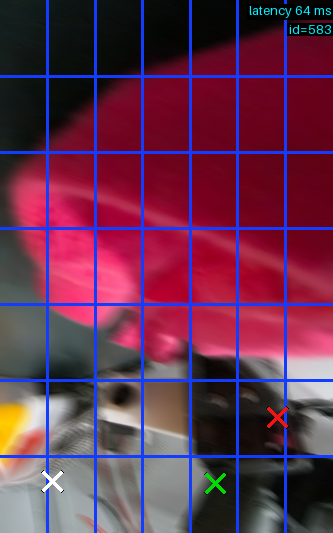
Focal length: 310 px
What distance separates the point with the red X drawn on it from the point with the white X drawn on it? 594 mm
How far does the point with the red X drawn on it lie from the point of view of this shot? 200 mm
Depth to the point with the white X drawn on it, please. 617 mm
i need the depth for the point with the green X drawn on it 240 mm
